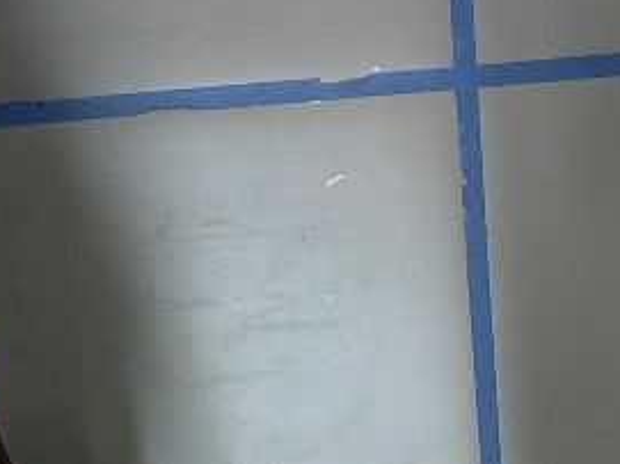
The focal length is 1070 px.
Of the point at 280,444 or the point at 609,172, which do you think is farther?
the point at 280,444

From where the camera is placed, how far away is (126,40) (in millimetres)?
484

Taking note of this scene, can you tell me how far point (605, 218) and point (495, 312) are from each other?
0.064m

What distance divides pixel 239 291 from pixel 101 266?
0.206ft

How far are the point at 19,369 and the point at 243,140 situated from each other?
15.0cm

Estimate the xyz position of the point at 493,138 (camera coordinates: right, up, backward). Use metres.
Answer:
(0.080, 0.041, -0.468)

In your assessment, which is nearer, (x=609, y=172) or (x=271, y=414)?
(x=609, y=172)

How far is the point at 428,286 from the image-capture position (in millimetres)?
480

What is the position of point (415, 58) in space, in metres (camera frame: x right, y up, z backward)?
(0.046, 0.074, -0.468)

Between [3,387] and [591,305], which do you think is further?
[3,387]

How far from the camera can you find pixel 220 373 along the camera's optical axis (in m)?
0.498

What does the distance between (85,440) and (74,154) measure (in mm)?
133

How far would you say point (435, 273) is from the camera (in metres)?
0.479

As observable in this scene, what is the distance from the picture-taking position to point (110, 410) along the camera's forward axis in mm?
507

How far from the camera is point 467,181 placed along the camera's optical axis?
18.58 inches

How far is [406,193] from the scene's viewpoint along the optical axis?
1.562ft

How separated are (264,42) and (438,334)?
5.86 inches

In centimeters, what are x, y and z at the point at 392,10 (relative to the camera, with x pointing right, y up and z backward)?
(3.6, 9.4, -46.7)

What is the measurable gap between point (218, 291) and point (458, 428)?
12.7cm

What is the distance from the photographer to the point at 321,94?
476 millimetres

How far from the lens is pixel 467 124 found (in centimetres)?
46.9
